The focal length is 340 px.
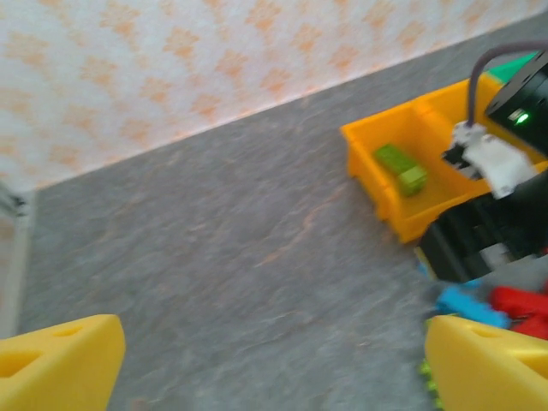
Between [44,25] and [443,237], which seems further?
[44,25]

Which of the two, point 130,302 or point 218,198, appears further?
point 218,198

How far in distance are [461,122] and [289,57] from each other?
392 millimetres

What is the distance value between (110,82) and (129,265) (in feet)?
1.015

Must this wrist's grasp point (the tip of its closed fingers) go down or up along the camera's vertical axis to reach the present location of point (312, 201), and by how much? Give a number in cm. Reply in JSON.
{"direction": "up", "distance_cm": 4.2}

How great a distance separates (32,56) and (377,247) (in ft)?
1.903

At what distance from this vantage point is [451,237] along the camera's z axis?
0.305 m

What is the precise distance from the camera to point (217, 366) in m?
0.405

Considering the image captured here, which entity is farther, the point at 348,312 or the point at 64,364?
the point at 348,312

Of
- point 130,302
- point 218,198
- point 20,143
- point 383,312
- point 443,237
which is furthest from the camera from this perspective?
point 20,143

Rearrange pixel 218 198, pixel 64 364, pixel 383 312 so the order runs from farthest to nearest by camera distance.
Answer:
pixel 218 198 → pixel 383 312 → pixel 64 364

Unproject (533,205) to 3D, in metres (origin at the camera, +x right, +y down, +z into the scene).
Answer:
(0.209, 0.000, 0.264)

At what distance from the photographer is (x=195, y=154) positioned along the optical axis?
62.7 cm

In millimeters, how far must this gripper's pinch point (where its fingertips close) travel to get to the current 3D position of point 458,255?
265

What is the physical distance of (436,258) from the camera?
0.316 metres

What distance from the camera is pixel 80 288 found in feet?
1.646

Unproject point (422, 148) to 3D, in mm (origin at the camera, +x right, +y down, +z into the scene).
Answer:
(230, -87, 505)

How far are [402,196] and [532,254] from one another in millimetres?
226

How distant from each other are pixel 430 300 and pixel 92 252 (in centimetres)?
49.8

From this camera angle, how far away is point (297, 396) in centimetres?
37.2

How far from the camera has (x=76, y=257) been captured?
1.763 ft

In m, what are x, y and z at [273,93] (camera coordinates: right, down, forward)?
(0.007, -0.225, 0.672)

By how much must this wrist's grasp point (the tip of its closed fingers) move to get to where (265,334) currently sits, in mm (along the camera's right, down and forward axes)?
(-6, 124, 323)

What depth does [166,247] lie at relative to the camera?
51.8 cm

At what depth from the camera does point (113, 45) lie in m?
0.525

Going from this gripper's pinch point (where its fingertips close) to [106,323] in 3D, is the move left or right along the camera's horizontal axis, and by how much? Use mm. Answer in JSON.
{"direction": "left", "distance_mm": 43}

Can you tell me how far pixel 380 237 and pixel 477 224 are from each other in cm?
17.6
